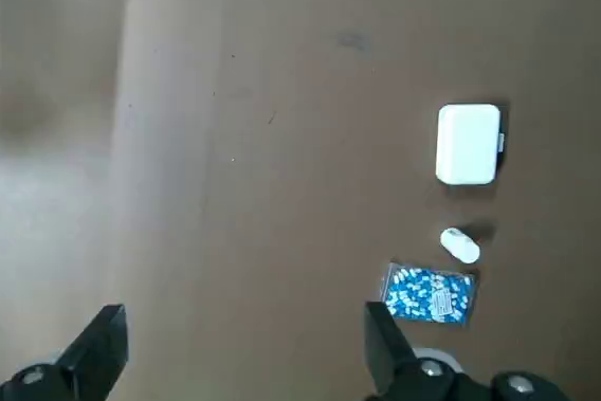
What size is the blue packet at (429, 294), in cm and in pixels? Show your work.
True span ≈ 14.0 cm
Endpoints: (382, 288), (472, 301)
Span in pixels = √((472 − 382)² + (301 − 288)²) = 91 px
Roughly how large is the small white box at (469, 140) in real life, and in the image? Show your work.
True span ≈ 10.8 cm
Endpoints: (469, 104), (469, 184)
Span in pixels = 184 − 104 = 80 px
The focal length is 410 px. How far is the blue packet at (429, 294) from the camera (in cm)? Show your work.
Depth = focal length × true span / span in pixels = 410 × 14.0 / 91 = 63.1 cm
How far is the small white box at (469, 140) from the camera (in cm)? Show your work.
Depth = focal length × true span / span in pixels = 410 × 10.8 / 80 = 55.4 cm
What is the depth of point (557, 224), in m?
0.60
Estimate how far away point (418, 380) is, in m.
0.09
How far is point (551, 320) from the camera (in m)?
0.63
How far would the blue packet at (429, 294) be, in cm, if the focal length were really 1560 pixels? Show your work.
Depth = focal length × true span / span in pixels = 1560 × 14.0 / 91 = 240.0 cm
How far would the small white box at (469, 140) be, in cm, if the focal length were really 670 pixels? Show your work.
Depth = focal length × true span / span in pixels = 670 × 10.8 / 80 = 90.5 cm
